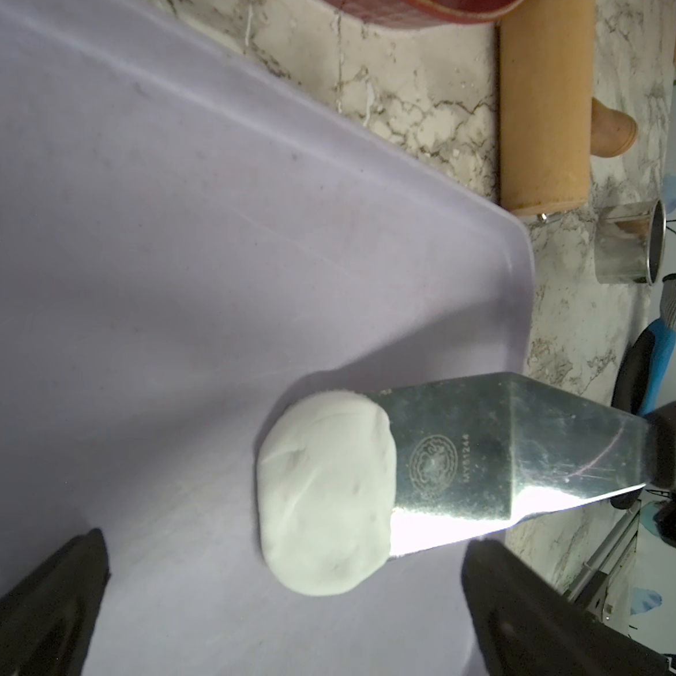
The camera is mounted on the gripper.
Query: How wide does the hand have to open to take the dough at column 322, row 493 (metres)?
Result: Roughly 0.047 metres
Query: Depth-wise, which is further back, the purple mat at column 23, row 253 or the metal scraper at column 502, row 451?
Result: The metal scraper
